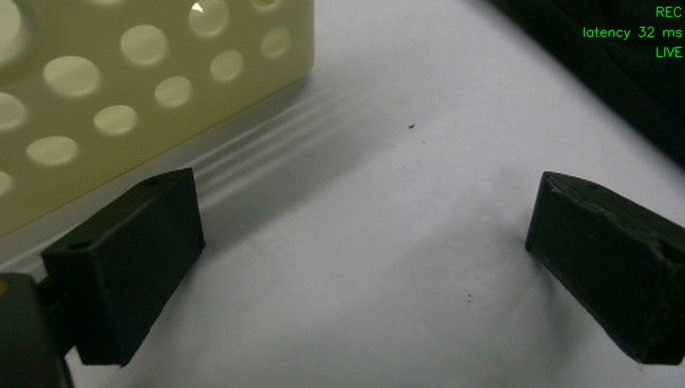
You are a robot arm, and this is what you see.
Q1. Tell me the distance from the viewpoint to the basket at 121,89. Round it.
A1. 3 in.

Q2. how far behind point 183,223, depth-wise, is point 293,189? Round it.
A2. 1 in.

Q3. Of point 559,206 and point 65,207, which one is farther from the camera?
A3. Point 65,207.

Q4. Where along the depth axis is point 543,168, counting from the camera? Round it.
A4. 4 in.

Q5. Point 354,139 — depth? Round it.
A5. 4 in.

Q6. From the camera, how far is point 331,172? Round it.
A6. 4 in.

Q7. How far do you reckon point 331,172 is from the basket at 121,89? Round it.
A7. 2 in.

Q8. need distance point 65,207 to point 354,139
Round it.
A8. 3 in.

